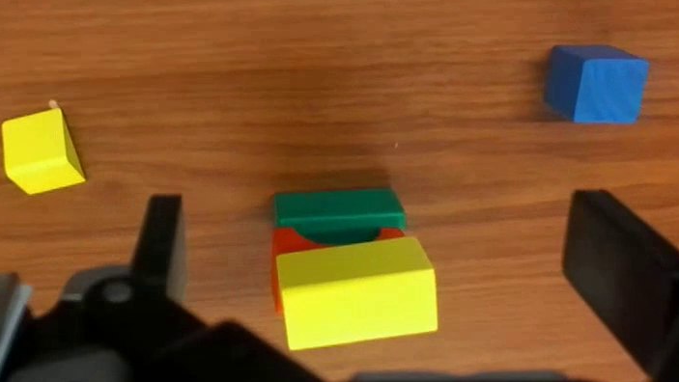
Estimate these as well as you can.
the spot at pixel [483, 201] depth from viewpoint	14.8 inches.
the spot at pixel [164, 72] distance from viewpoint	12.7 inches.
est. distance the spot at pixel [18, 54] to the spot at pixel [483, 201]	9.4 inches.
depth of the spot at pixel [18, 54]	12.2 inches.
